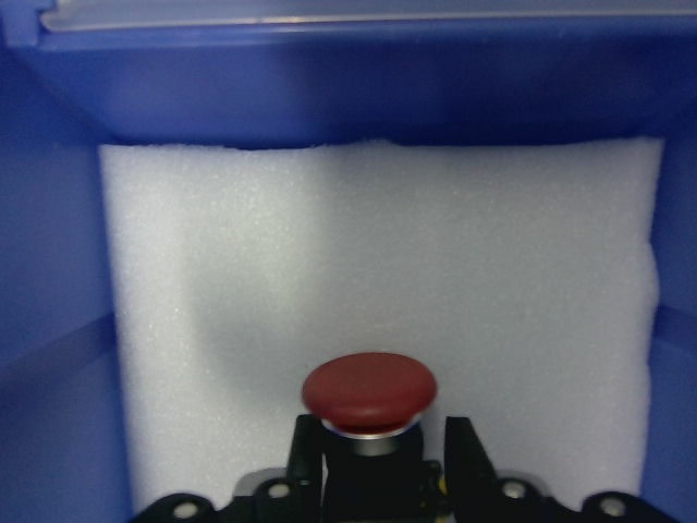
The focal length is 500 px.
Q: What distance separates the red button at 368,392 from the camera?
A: The depth is 14 cm.
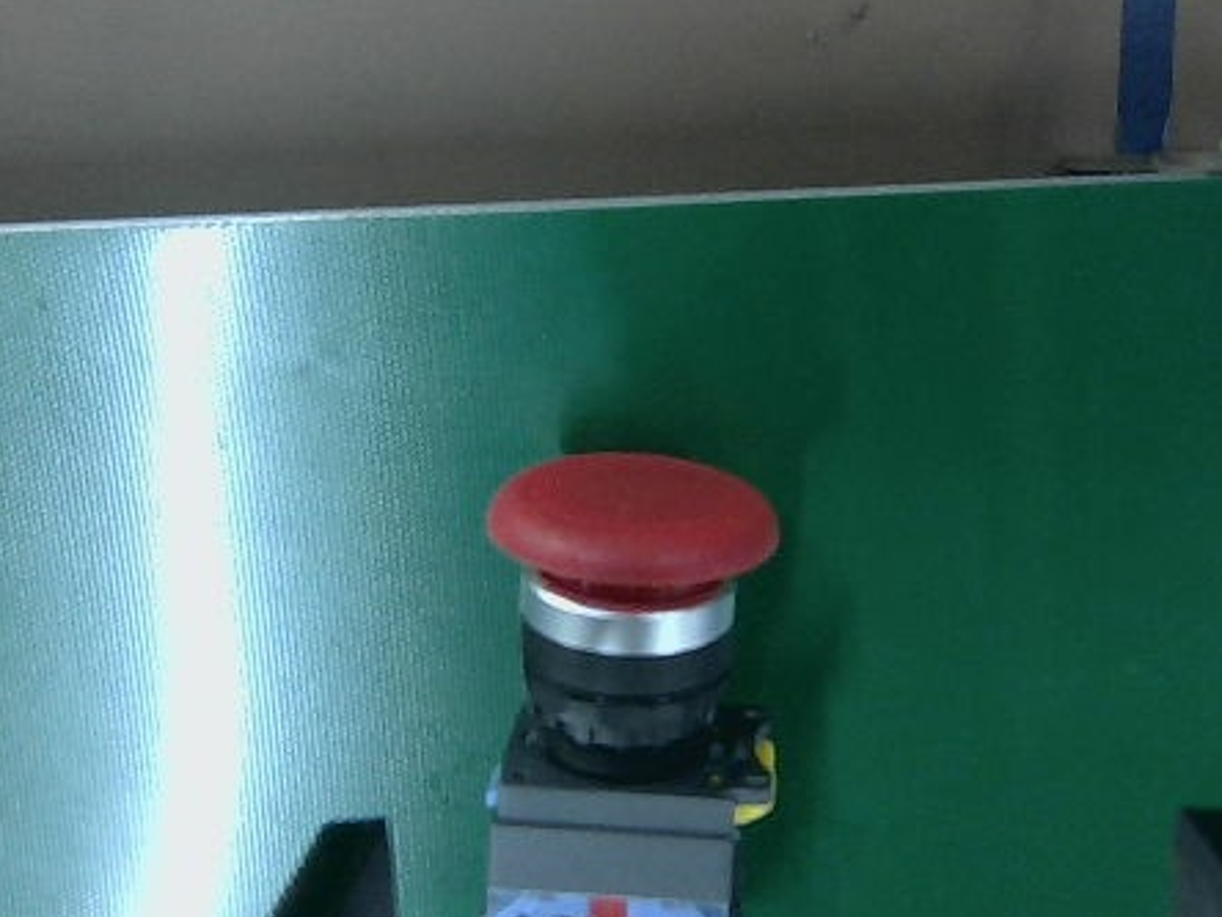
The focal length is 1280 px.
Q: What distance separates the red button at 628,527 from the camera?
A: The depth is 17 cm.
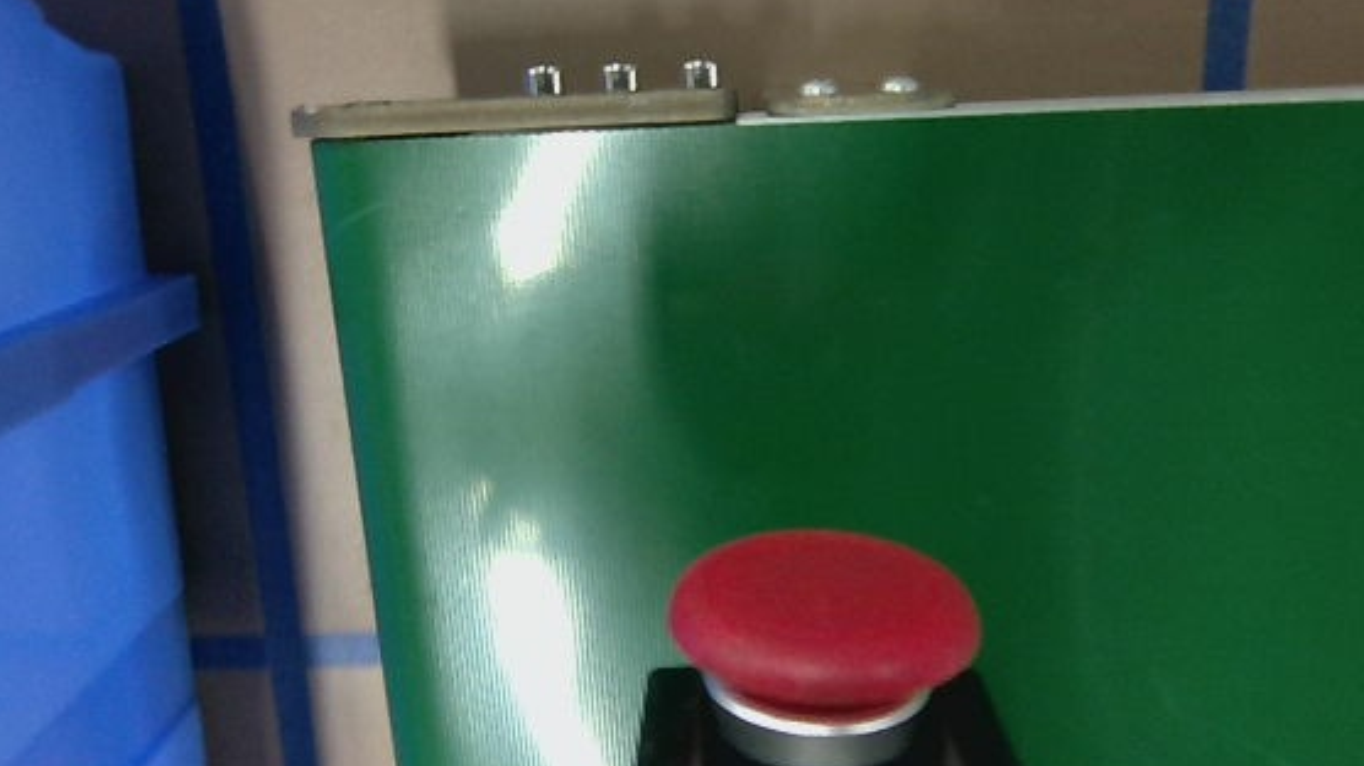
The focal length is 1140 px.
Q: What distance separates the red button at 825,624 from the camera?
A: The depth is 14 cm.
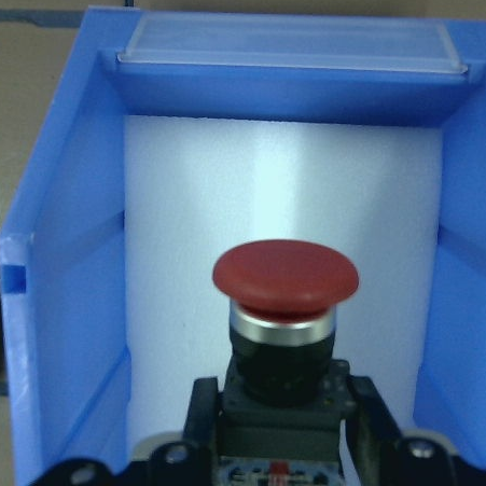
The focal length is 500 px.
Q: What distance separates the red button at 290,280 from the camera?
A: The depth is 14 cm.
